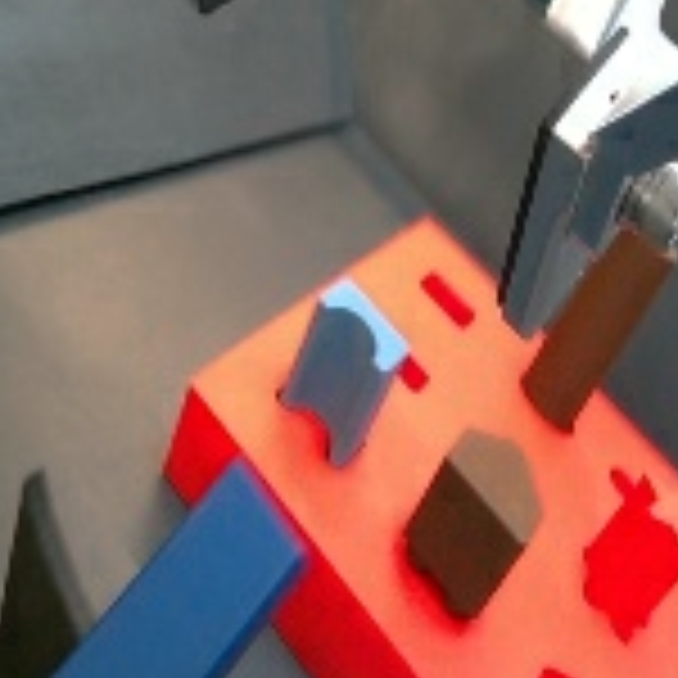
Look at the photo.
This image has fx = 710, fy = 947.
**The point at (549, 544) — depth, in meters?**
~0.357 meters

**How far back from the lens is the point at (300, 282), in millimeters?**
~473 millimeters

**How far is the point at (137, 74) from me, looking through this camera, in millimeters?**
~456 millimeters

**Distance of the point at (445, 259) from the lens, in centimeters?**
~46.7 centimeters

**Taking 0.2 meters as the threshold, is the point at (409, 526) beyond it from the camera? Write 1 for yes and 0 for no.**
1

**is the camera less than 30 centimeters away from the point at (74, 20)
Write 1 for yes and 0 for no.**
0

